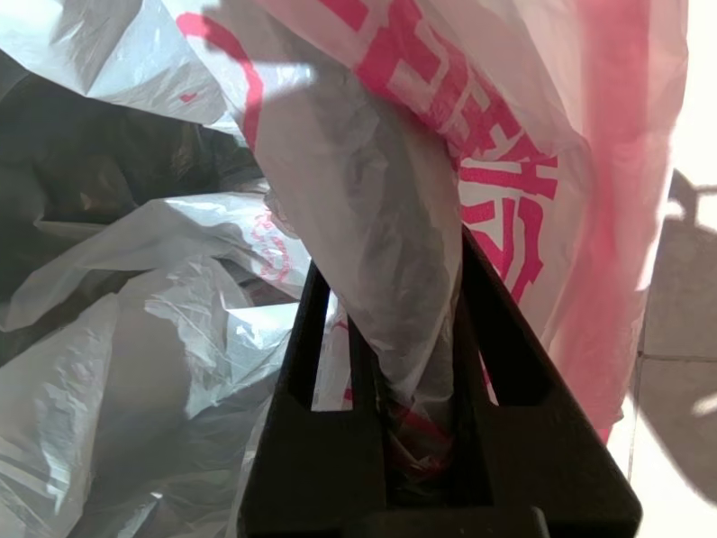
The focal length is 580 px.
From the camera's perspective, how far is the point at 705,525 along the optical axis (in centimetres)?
33.9

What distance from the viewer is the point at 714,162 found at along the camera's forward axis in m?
0.277

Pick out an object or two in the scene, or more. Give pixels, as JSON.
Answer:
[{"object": "new bag", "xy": [403, 87]}, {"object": "bin", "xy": [43, 168]}]

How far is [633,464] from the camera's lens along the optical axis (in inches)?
13.35

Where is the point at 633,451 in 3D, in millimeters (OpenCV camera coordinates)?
(158, 105, 338)

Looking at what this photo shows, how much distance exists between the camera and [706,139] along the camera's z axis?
274 mm

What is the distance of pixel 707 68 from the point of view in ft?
0.864

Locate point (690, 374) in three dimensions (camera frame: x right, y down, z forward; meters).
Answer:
(0.176, 0.056, 0.311)

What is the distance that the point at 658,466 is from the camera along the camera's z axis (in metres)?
0.334

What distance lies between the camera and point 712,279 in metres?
0.296

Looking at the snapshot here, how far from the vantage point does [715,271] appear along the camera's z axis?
0.295 meters
